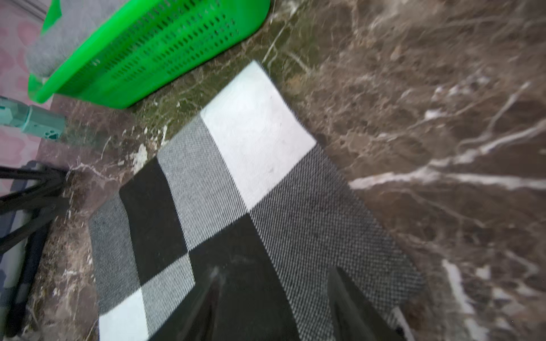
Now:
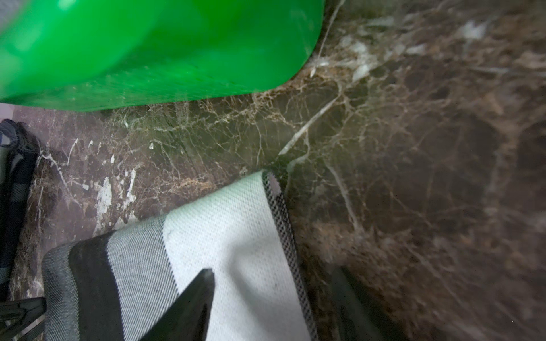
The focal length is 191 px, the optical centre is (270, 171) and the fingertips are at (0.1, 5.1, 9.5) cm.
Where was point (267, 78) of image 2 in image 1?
[251, 20]
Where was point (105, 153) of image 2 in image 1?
[139, 130]
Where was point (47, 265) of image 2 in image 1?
[95, 217]
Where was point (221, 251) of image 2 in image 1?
[239, 102]
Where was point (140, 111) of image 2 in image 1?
[167, 90]
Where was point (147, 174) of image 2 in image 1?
[177, 122]
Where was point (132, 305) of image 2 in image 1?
[180, 181]
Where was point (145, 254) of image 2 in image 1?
[189, 136]
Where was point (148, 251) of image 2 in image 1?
[191, 132]
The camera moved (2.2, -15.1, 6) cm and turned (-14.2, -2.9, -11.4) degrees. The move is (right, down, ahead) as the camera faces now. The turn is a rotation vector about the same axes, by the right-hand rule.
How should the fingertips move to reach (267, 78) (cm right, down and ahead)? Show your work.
In image 1: (251, 20)
Lens distortion: small, but non-square pixels can throw off triangulation
Depth ≈ 10.3 cm
Right of the camera ≈ -0.2 cm
Down from the camera ≈ -4.7 cm
Offset = (right, down, depth) − fingertips = (-0.2, -4.7, 10.3) − (0.1, 5.1, 9.5) = (-0.3, -9.8, 0.8) cm
Between the fingers? no
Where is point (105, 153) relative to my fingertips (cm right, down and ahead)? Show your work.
In image 1: (139, 130)
Lens distortion: small
Without the rotation = (139, 130) rotated by (14.2, 2.9, 11.4) degrees = (156, 52)
Parallax in y = 52 − 153 = -101 px
Pixels from centre = 52 − 171 = -119 px
Depth = (focal length × move down − pixels from centre × move ahead) ÷ parallax = (191 × (-15.1) − (-119) × 6) ÷ (-101) = (-2884.1 − (-714)) ÷ (-101) = -2170.1 ÷ (-101) = 21.5 cm
Right of the camera = (x − centre x) × depth ÷ focal length = (105 − 270) × 21.5 ÷ 191 = -18.6 cm
Down from the camera = (y − centre y) × depth ÷ focal length = (153 − 171) × 21.5 ÷ 191 = -2.0 cm
Offset = (right, down, depth) − fingertips = (-18.6, -2.0, 21.5) − (0.1, 5.1, 9.5) = (-18.7, -7.1, 12.0) cm
Between the fingers? no
